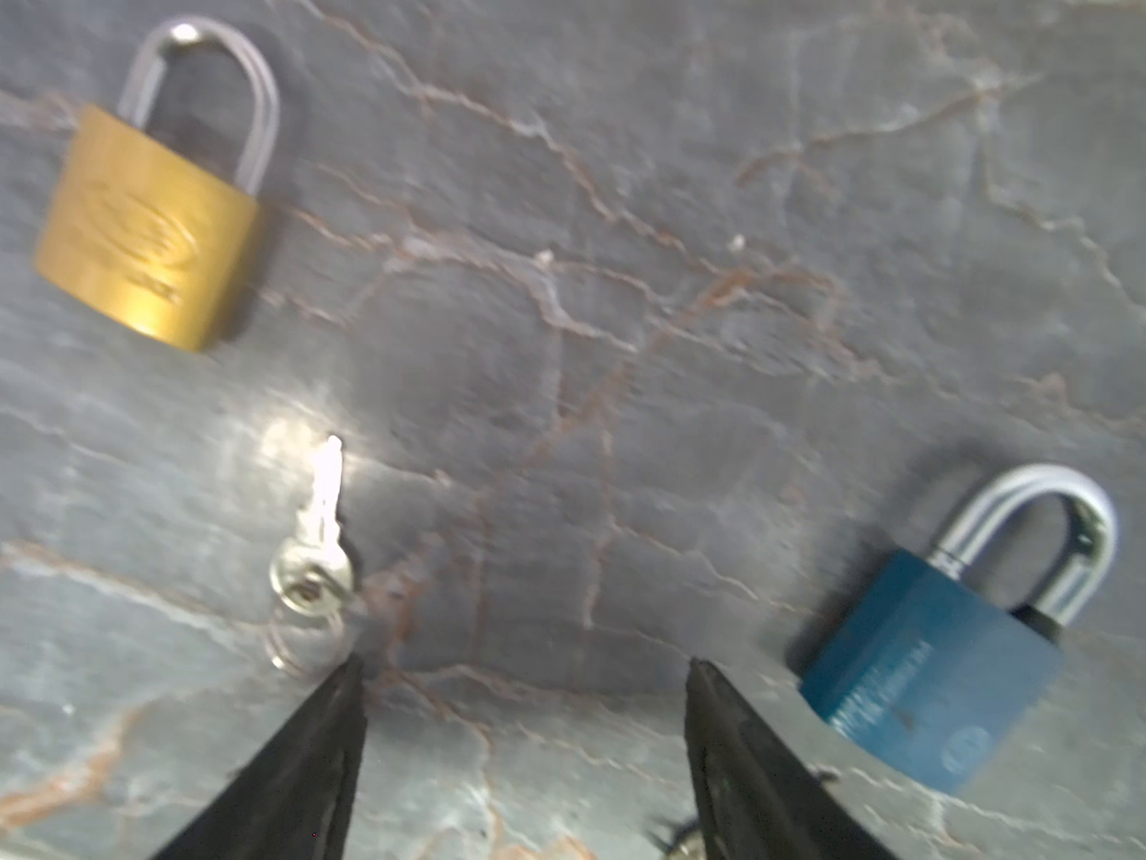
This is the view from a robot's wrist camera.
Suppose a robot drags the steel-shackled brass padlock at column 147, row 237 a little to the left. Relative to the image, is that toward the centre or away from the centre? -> away from the centre
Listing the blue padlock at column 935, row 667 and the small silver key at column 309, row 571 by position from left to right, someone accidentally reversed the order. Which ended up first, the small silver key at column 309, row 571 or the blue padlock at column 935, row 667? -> the blue padlock
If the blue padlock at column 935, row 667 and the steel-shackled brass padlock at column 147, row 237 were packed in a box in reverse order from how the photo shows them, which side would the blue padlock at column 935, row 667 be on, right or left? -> left
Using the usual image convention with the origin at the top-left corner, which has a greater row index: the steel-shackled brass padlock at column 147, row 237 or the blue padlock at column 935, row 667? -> the blue padlock
